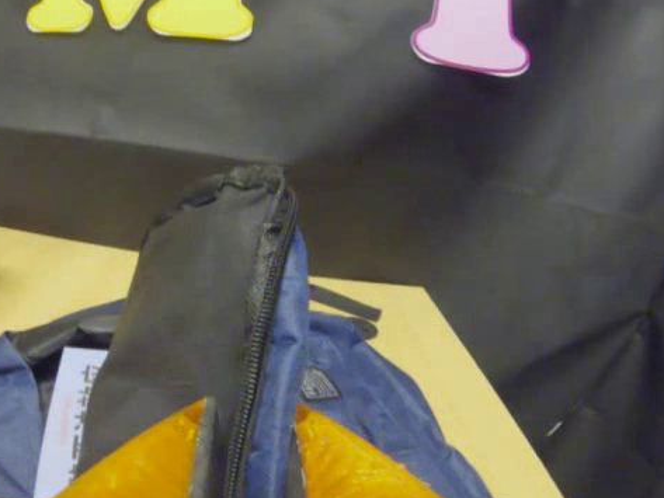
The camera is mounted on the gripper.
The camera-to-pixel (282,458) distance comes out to 10 centimetres.
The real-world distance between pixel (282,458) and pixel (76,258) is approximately 63 centimetres.
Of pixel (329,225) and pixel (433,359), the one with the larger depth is pixel (329,225).
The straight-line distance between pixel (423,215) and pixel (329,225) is 14 centimetres.
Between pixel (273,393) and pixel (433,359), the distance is 46 centimetres.
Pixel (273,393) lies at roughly 12 centimetres from the camera.
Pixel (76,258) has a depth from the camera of 61 centimetres.
